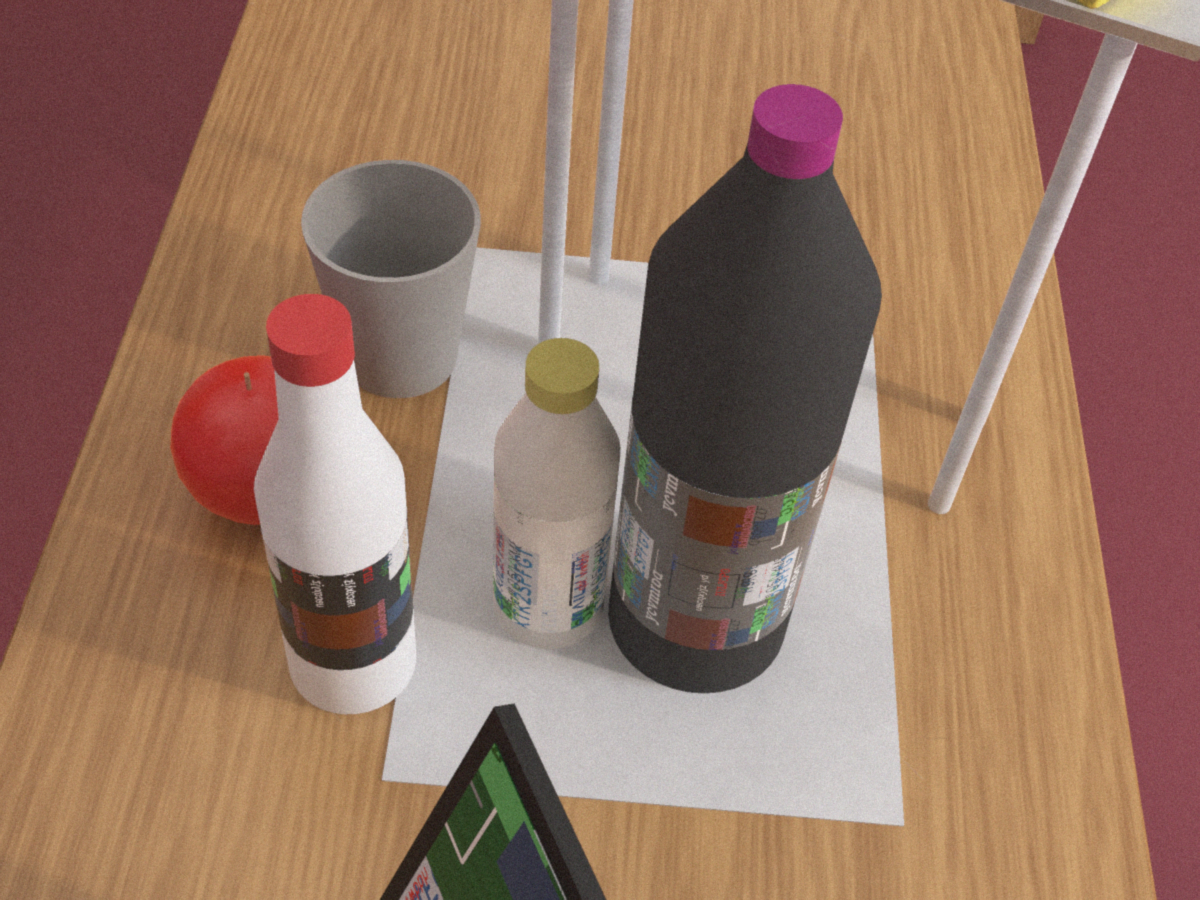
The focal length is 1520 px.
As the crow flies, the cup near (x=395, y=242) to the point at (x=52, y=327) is 104.2 cm.
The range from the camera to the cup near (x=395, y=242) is 82.6 cm.
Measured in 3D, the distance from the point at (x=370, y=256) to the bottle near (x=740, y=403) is 33.3 cm.
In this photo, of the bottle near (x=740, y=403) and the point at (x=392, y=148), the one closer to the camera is the bottle near (x=740, y=403).
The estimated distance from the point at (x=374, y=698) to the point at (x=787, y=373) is 27.1 cm.
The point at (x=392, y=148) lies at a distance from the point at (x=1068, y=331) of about 111.2 cm.
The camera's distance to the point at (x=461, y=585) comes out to 75.3 cm.
